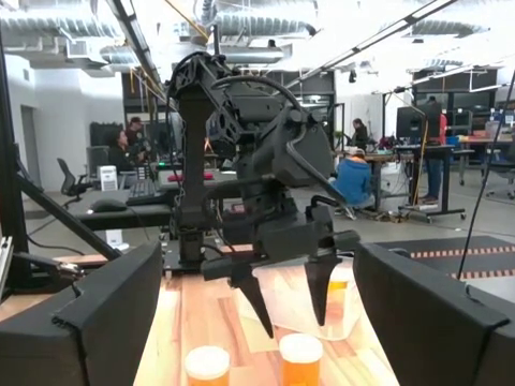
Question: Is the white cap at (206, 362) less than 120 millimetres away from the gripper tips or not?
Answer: no

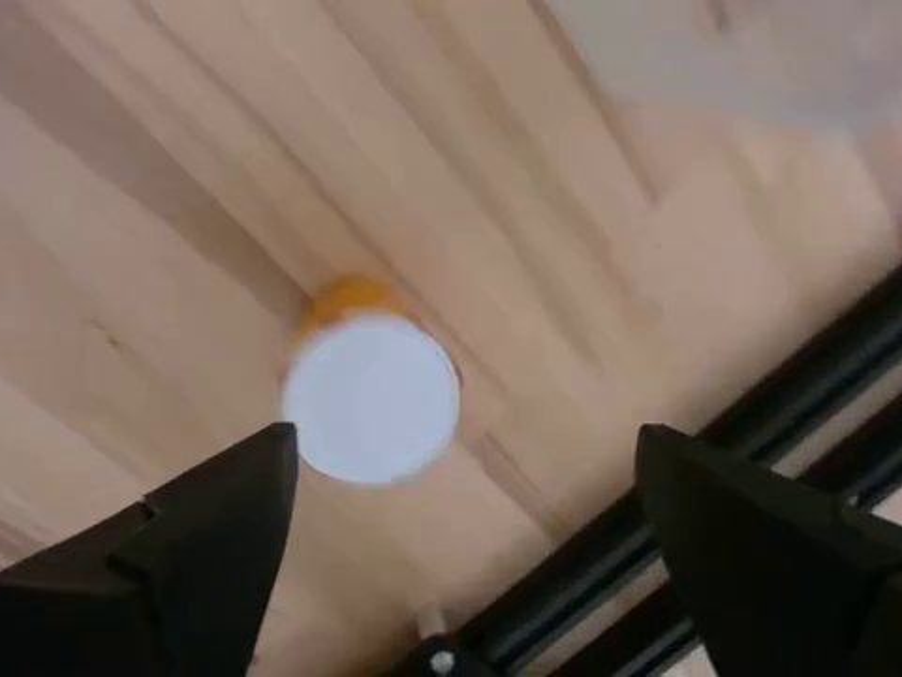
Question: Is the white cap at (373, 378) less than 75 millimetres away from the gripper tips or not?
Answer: yes

